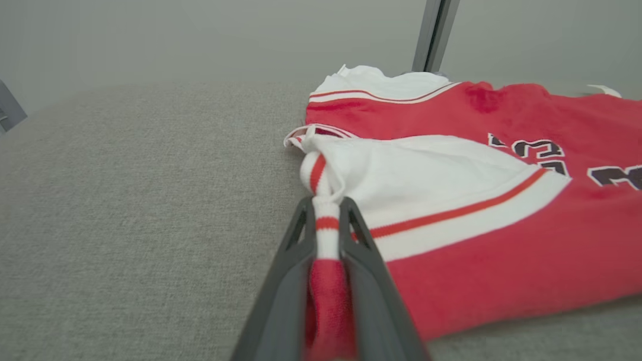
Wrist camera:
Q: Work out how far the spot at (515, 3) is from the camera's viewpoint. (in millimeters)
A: approximately 561 millimeters
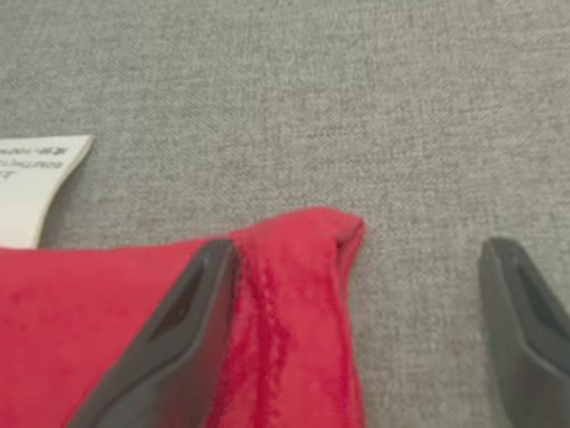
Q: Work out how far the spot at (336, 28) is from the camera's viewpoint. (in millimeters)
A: approximately 138 millimeters
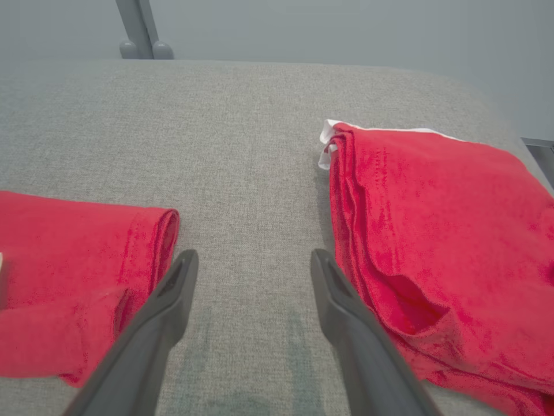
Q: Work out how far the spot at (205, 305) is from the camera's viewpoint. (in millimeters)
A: approximately 145 millimeters
